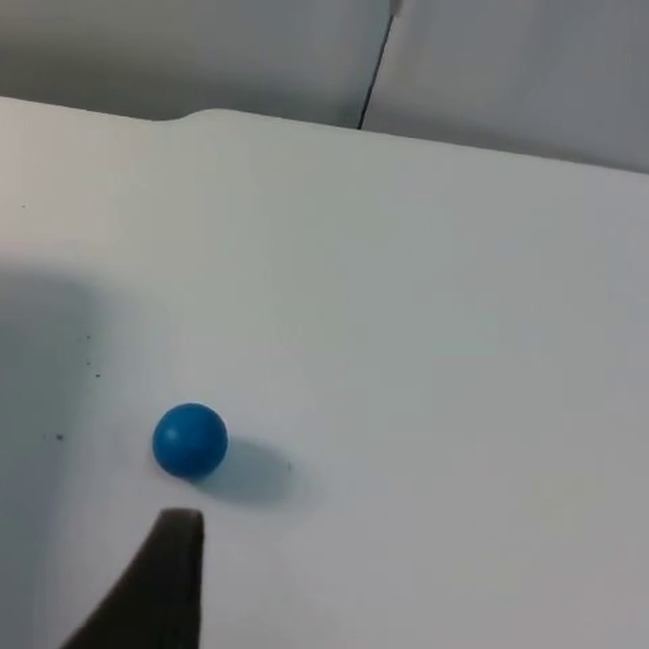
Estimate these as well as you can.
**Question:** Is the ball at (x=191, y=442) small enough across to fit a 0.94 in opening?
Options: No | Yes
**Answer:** No

